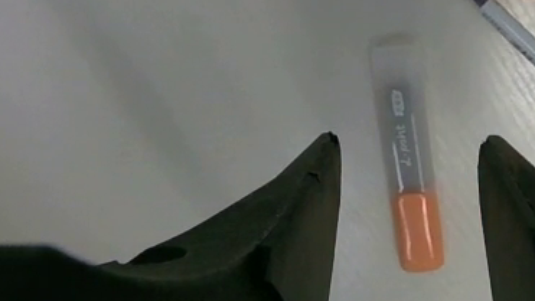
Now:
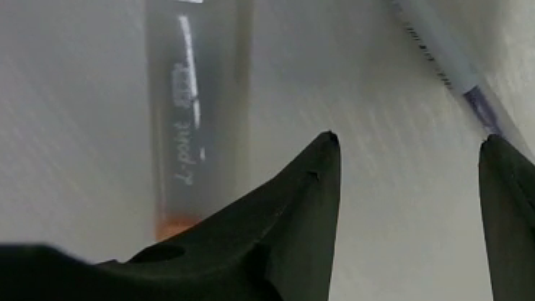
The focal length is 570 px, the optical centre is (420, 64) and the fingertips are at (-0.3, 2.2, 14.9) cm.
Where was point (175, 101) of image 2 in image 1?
[395, 112]
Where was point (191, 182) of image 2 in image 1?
[409, 164]
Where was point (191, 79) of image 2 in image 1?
[400, 99]
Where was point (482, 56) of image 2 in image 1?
out of view
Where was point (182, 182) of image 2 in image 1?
[405, 164]
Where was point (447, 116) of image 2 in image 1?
out of view
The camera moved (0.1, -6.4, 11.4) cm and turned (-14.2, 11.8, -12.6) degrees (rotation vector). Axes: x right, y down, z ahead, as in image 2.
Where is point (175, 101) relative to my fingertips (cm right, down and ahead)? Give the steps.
Same point in image 1: (395, 112)
Lens distortion: small
Without the rotation = (395, 112) rotated by (14.2, -11.8, 12.6) degrees = (280, -51)
Shift in y = -51 − 101 = -152 px
Pixels from centre = -51 − 64 = -115 px
Depth = (focal length × move down − pixels from centre × move ahead) / shift = (570 × (-6.4) − (-115) × 11.4) / (-152) = (-3648 − (-1311)) / (-152) = -2337 / (-152) = 15.4 cm
Right of the camera = (x − centre x) × depth / focal length = (175 − 420) × 15.4 / 570 = -6.6 cm
Down from the camera = (y − centre y) × depth / focal length = (101 − 64) × 15.4 / 570 = 1.0 cm
Offset = (right, down, depth) − fingertips = (-6.6, 1.0, 15.4) − (-0.3, 2.2, 14.9) = (-6.3, -1.2, 0.5) cm
Between the fingers? no
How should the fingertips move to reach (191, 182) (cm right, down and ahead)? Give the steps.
Same point in image 1: (409, 164)
Lens distortion: small
Without the rotation = (409, 164) rotated by (14.2, -11.8, 12.6) degrees = (284, 5)
Shift in y = 5 − 182 = -177 px
Pixels from centre = 5 − 64 = -59 px
Depth = (focal length × move down − pixels from centre × move ahead) / shift = (570 × (-6.4) − (-59) × 11.4) / (-177) = (-3648 − (-672.6)) / (-177) = -2975.4 / (-177) = 16.8 cm
Right of the camera = (x − centre x) × depth / focal length = (191 − 420) × 16.8 / 570 = -6.7 cm
Down from the camera = (y − centre y) × depth / focal length = (182 − 64) × 16.8 / 570 = 3.5 cm
Offset = (right, down, depth) − fingertips = (-6.7, 3.5, 16.8) − (-0.3, 2.2, 14.9) = (-6.4, 1.3, 1.9) cm
Between the fingers? no
